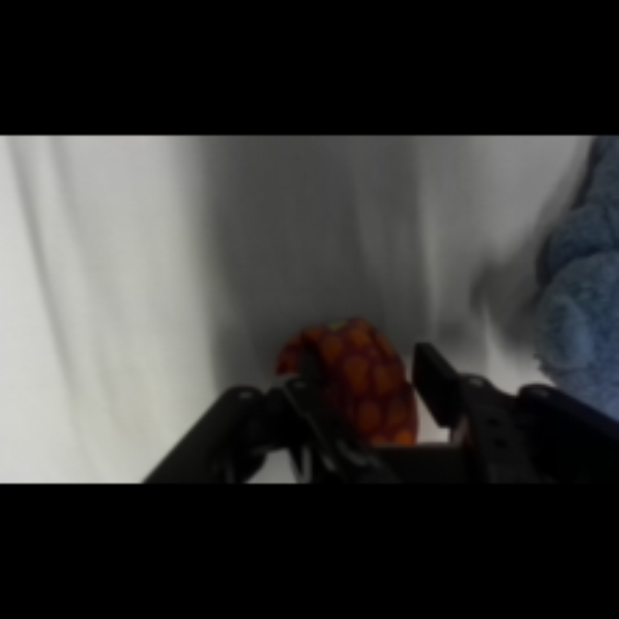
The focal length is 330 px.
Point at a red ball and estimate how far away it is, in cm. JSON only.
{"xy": [352, 374], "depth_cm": 13.2}
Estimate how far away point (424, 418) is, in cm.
18.1
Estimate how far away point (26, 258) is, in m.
0.165
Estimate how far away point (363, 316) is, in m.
0.176
